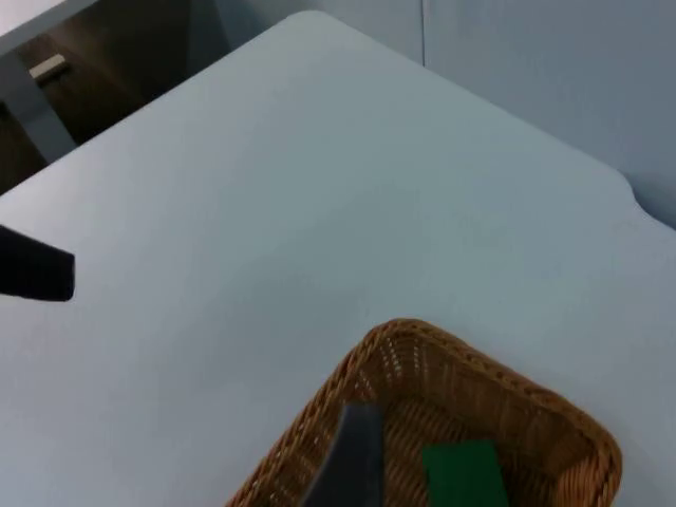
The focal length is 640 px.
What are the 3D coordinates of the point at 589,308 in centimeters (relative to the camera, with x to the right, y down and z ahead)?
(21.7, 3.2, 55.4)

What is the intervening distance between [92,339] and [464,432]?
347 millimetres

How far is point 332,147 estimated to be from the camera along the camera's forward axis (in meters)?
0.71

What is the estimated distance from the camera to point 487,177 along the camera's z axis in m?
0.66

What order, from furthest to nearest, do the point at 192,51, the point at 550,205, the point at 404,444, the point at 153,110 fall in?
1. the point at 192,51
2. the point at 153,110
3. the point at 550,205
4. the point at 404,444

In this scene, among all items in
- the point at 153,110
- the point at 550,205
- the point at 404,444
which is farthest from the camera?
the point at 153,110

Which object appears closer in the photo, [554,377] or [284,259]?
[554,377]

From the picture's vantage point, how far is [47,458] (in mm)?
539

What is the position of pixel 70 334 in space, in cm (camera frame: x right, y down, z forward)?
(-25.0, 5.9, 61.0)

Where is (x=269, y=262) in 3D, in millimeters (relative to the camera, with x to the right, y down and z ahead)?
(-65, -9, 628)

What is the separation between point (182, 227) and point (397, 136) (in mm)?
252

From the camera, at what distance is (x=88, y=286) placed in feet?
2.10

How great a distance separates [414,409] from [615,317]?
0.19 metres

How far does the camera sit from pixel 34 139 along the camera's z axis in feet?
3.86

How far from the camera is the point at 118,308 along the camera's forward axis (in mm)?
620

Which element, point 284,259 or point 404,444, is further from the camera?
point 284,259

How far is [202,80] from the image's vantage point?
0.81 meters

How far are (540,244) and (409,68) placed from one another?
297 millimetres

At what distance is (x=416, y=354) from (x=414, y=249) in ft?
0.47

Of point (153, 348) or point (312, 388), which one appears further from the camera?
point (153, 348)

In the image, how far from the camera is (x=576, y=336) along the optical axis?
1.775ft

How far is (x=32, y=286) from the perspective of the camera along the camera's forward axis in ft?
0.69

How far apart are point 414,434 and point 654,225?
302mm
